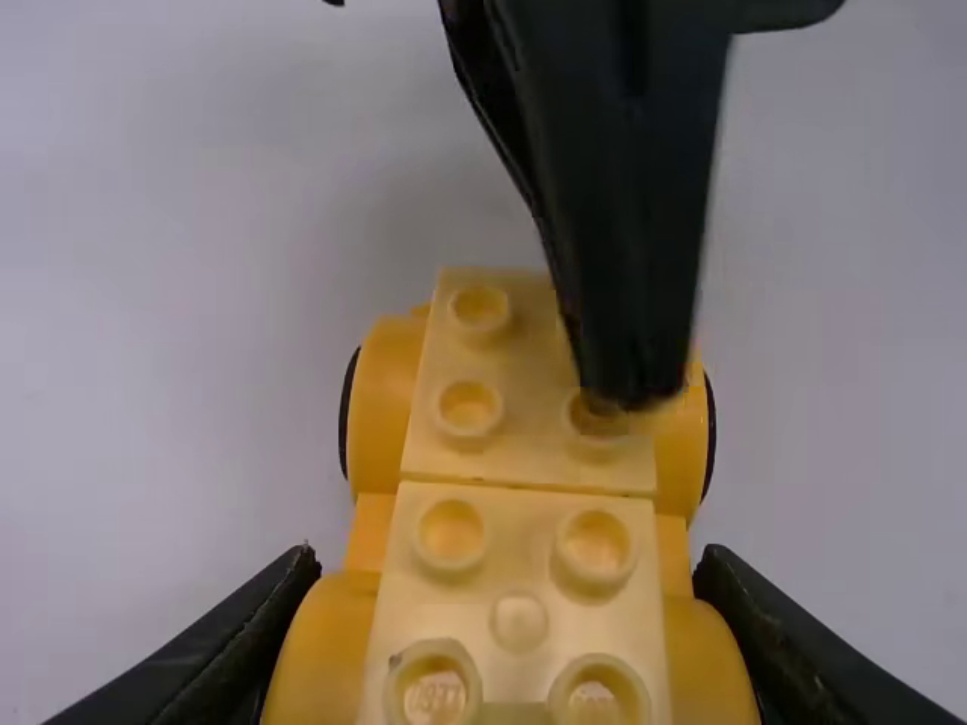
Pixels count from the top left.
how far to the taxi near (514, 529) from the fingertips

1.3 inches

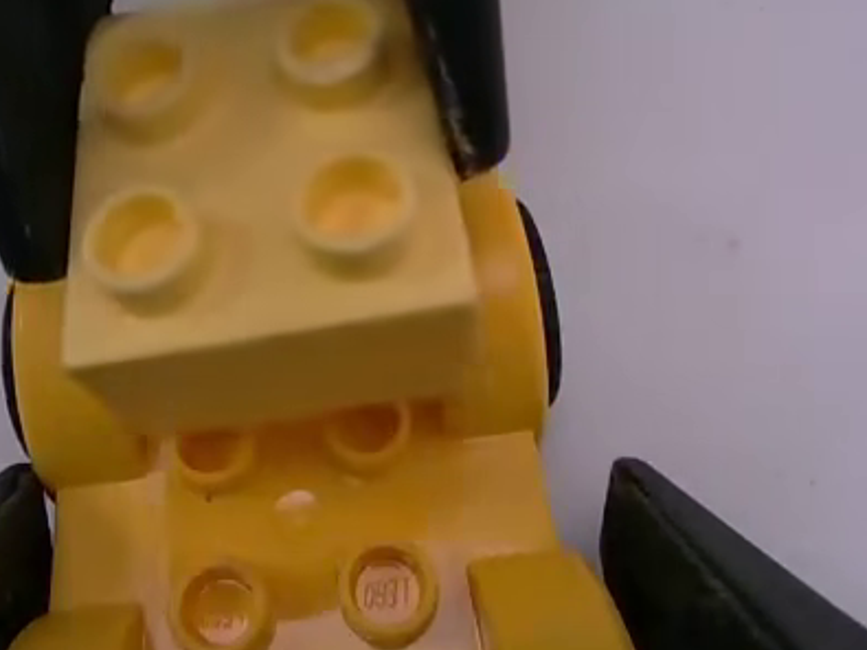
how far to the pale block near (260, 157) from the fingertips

1.7 inches

